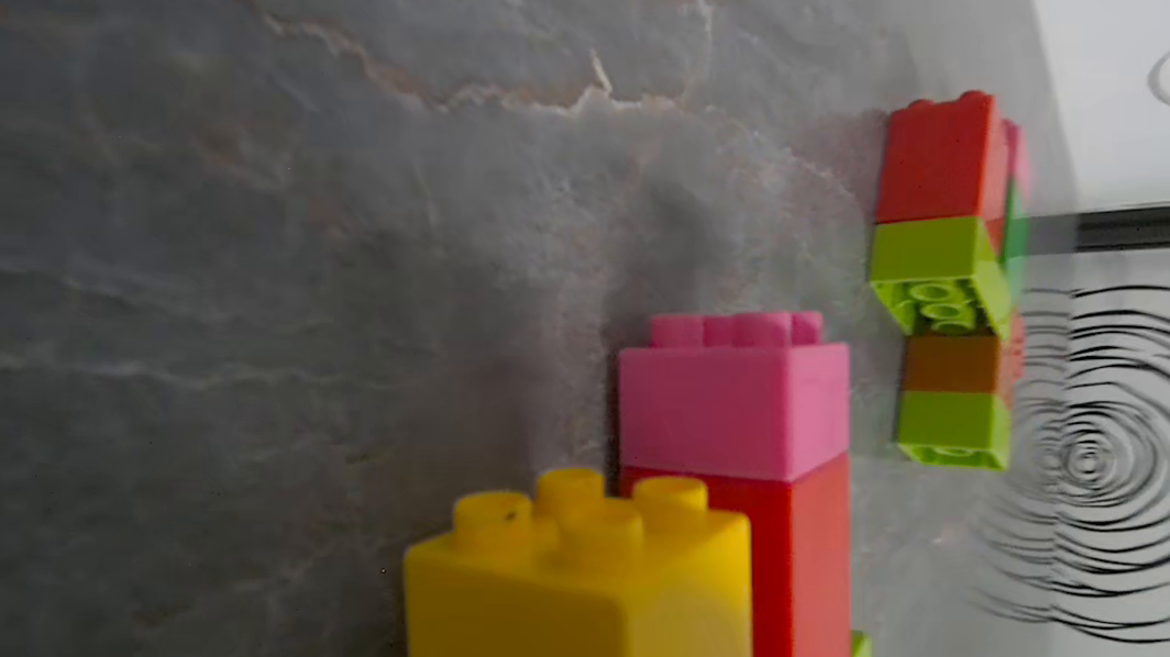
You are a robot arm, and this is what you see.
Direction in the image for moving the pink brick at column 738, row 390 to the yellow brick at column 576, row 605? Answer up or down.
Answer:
down
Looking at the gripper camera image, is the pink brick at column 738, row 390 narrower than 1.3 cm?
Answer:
Nope
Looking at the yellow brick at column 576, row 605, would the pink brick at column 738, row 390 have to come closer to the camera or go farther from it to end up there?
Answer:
closer
